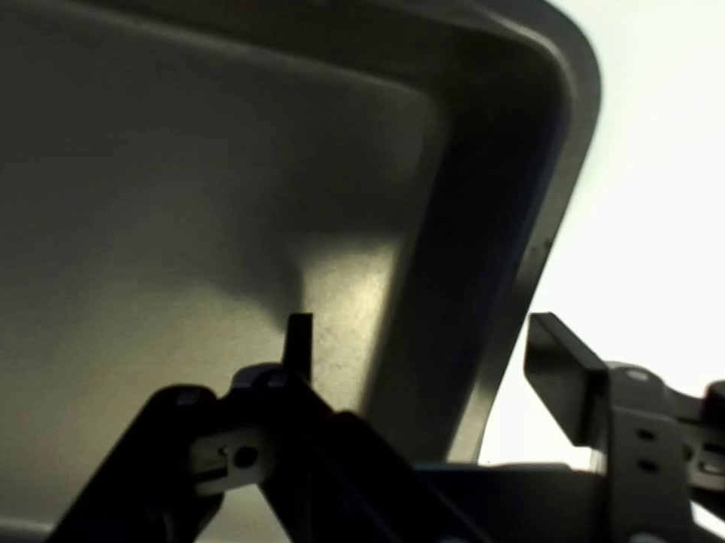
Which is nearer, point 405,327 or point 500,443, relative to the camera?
point 405,327

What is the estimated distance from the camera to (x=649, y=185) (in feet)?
0.673

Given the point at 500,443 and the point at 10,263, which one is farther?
the point at 500,443

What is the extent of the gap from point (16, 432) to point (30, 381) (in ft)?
0.072

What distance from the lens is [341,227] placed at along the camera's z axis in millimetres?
174

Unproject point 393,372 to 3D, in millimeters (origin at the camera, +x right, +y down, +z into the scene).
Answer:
(9, 32, 177)

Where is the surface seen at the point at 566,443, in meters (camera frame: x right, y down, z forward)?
(0.086, 0.073, 0.241)

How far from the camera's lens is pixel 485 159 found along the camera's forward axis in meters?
0.145

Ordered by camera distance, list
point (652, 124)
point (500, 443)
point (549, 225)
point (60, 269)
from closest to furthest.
point (549, 225) → point (60, 269) → point (652, 124) → point (500, 443)

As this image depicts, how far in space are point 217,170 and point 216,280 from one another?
3.5cm

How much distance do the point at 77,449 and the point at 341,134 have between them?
14.4cm

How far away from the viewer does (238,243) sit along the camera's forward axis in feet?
0.566

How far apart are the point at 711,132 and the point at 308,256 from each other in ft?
0.478

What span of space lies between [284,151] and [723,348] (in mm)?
192

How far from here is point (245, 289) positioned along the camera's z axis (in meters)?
0.177

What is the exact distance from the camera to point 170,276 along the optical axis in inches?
6.81

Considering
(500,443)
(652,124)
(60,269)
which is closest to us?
(60,269)

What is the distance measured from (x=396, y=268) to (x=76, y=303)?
10.3 cm

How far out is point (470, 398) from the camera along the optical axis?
0.138 metres

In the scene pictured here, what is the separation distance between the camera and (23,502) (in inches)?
7.70

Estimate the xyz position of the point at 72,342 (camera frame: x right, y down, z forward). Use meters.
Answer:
(-0.096, 0.024, 0.177)

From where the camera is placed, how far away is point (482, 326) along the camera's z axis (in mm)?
135

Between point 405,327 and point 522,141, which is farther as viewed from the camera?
point 405,327
